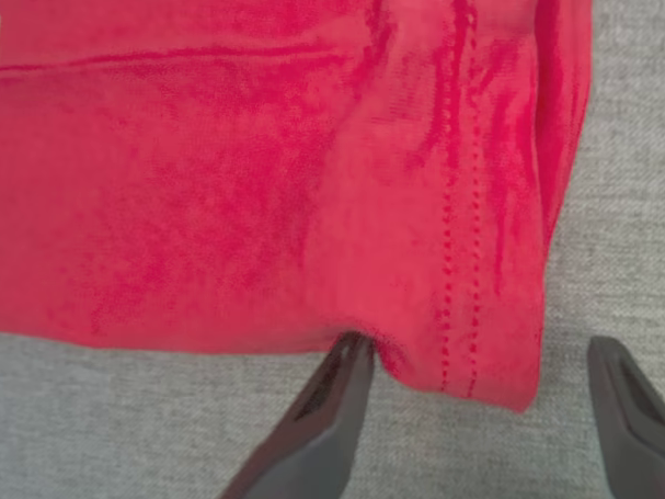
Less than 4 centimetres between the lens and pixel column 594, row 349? No
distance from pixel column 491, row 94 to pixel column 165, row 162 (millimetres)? 77
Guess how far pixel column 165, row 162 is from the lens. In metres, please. 0.136
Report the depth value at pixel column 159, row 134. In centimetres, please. 13.8
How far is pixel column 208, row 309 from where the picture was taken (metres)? 0.128
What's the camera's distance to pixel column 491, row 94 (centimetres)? 9.7
